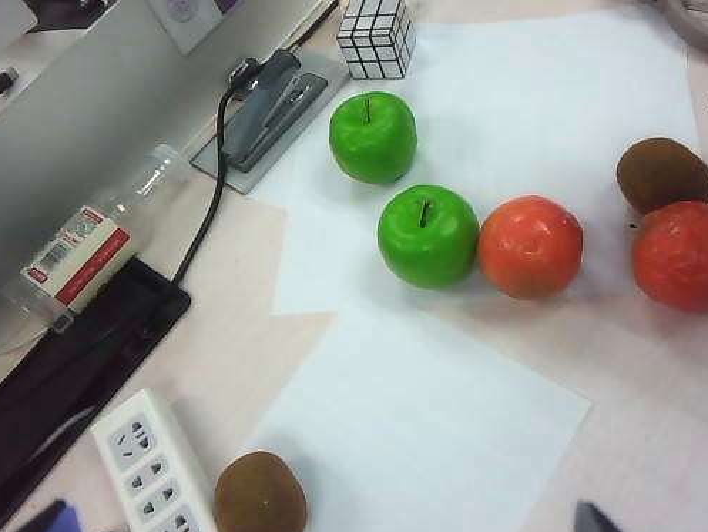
I'm checking: the surface at x=373, y=80 further than 40 centimeters from the camera? Answer yes or no.

Yes

Find a power strip and give the pixel.

x=157, y=485

Where in the image do you see an orange, and how far from the camera (in centimeters)?

x=532, y=247, 44.6 centimeters

What's the spatial distance between the surface at x=325, y=267 and the surface at x=147, y=377 (centimeters)?

Approx. 18.3 centimeters

